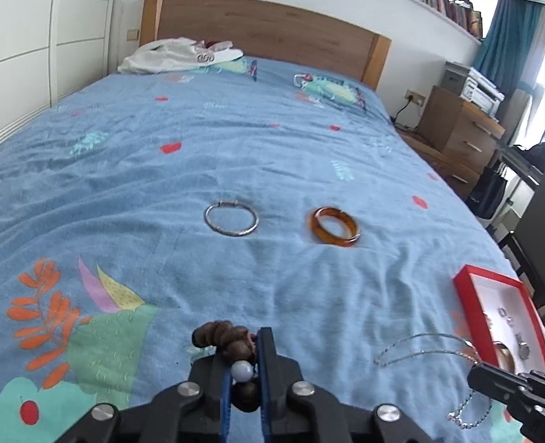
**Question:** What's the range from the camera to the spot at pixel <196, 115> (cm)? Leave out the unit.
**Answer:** 64.5

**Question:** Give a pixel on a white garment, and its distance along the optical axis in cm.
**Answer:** <178, 57>, 115.5 cm

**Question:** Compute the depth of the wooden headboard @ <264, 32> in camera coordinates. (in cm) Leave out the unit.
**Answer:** 144.9

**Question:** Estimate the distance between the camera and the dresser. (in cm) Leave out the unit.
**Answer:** 150.9

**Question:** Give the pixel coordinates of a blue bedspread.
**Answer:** <159, 173>

